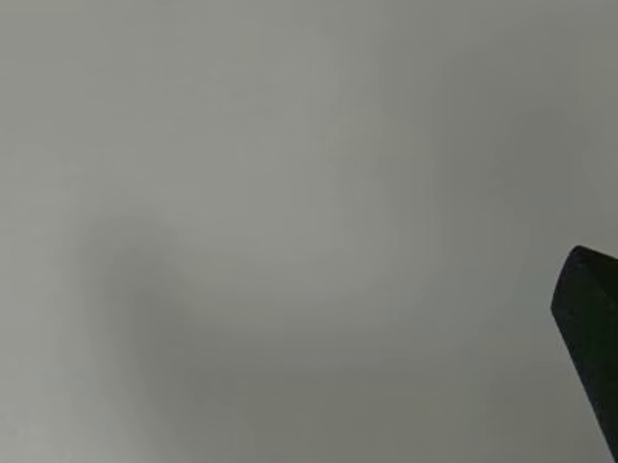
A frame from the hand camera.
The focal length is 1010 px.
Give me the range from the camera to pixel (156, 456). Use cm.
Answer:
23.7 cm
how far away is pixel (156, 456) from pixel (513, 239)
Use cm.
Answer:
9.9 cm
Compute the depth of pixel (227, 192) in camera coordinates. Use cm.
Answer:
25.3 cm
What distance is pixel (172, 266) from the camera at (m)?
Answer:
0.248 m
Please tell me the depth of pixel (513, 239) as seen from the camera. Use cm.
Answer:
25.4 cm
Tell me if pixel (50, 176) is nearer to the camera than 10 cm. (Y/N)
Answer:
N
